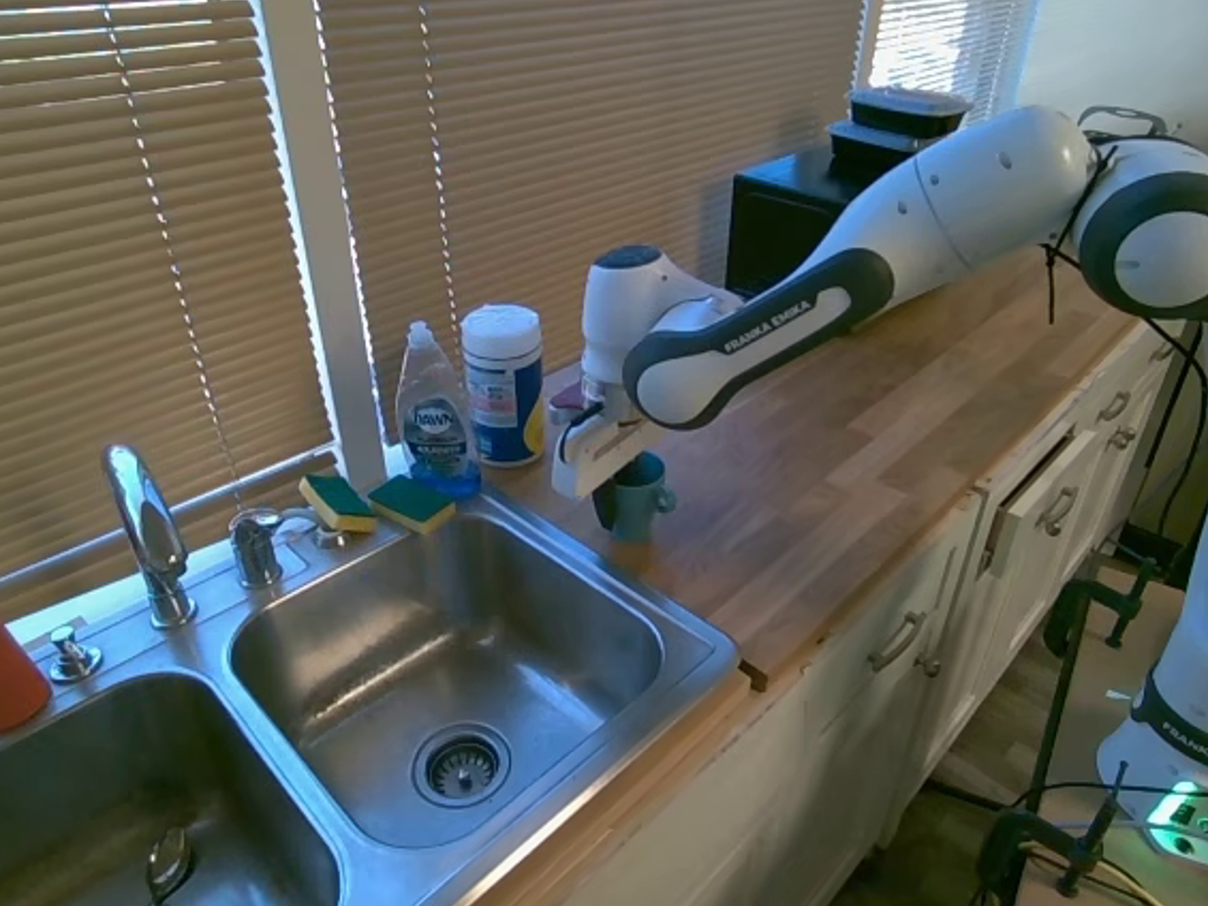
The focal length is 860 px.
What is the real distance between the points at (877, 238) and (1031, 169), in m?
0.118
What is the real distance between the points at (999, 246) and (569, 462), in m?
0.451
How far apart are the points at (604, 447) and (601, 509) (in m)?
0.112
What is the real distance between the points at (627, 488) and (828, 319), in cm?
38.6
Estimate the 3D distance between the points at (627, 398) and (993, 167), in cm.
40.4
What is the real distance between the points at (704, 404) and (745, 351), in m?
0.063
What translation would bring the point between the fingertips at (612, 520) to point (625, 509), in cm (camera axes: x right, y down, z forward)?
1.6, -1.4, -0.4
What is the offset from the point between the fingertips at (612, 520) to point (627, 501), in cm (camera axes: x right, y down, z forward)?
1.8, -2.5, -1.3
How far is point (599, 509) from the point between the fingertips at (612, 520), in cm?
4.0
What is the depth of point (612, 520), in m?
1.026
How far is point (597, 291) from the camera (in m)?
0.863
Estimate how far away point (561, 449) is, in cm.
90.1
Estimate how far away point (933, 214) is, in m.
0.686
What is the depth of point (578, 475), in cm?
90.9
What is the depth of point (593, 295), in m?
0.870
